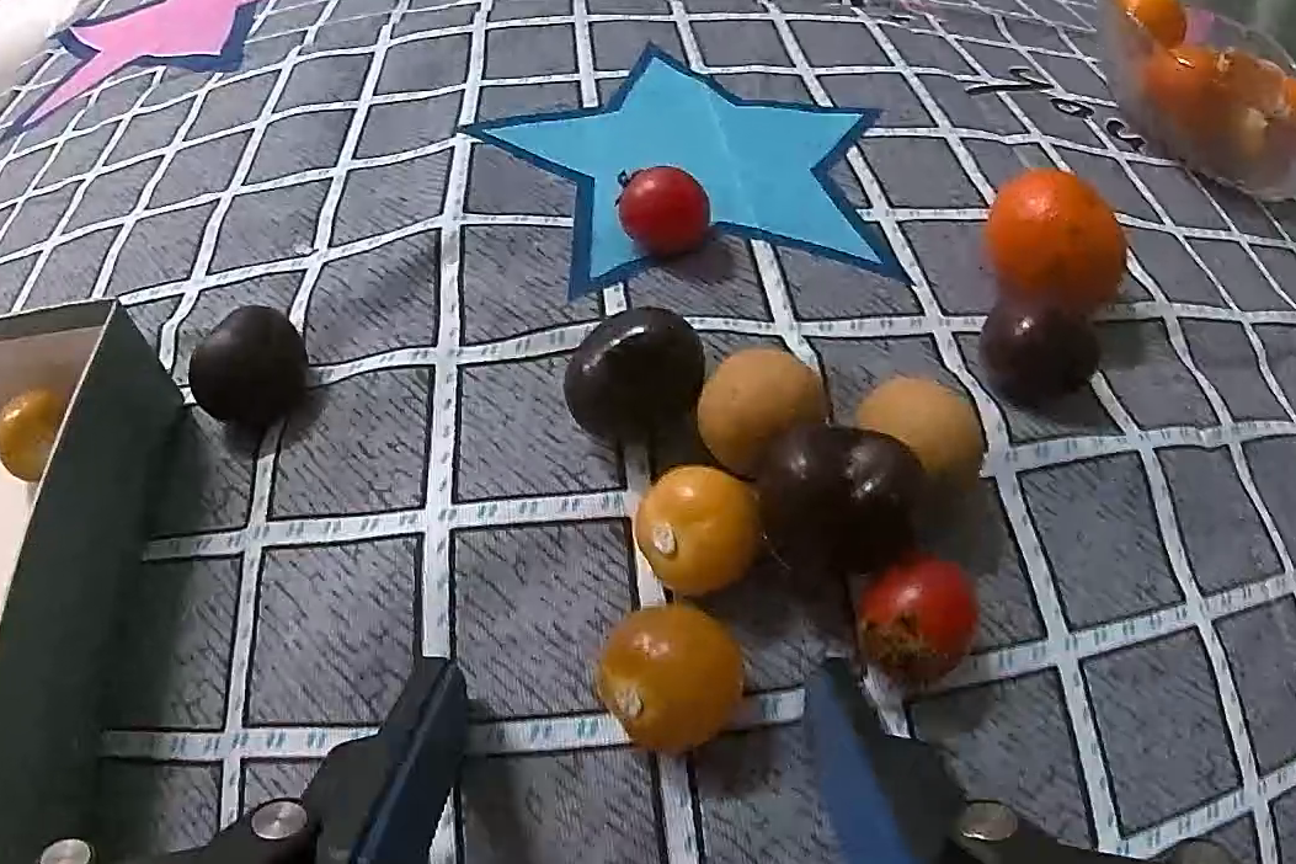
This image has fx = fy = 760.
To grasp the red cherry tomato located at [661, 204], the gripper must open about 2 centimetres.
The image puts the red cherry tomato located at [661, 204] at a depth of 17 centimetres.
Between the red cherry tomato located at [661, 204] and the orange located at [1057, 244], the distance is 10 centimetres.
